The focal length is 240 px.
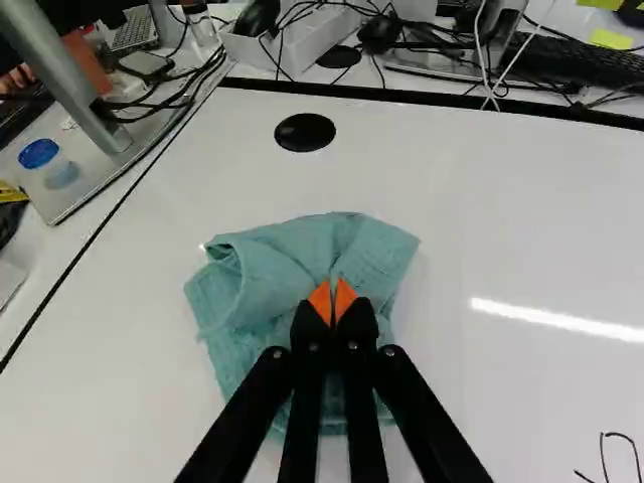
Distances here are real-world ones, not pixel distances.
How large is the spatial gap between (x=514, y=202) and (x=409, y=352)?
0.672 feet

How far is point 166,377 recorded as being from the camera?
18.2 centimetres

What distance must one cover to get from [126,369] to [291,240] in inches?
6.46

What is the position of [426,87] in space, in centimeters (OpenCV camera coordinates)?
(15.0, -25.6, 37.4)

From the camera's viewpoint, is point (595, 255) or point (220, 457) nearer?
point (220, 457)

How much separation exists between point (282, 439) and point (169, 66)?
0.689 meters

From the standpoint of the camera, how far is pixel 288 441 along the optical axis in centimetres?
8.6

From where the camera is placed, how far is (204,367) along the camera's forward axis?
0.186 meters

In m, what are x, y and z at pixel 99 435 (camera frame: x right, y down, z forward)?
(-0.164, 0.131, 0.163)

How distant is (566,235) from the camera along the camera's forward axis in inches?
9.32

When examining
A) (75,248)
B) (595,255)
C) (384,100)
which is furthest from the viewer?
(384,100)

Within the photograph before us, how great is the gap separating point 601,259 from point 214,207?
1.294 ft

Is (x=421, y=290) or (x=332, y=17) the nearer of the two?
(x=421, y=290)

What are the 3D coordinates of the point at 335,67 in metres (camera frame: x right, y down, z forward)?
(0.009, -0.312, 0.408)

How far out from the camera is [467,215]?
25.3cm

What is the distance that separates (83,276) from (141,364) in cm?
11.5

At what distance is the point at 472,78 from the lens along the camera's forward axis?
1.195 feet

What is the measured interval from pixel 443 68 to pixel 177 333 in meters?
0.511

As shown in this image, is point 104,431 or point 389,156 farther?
point 389,156

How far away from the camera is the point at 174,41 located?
58.3 cm

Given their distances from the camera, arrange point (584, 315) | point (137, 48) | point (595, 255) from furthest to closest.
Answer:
point (137, 48)
point (595, 255)
point (584, 315)

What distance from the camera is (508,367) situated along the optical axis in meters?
0.180

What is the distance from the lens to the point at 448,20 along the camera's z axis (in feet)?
1.571
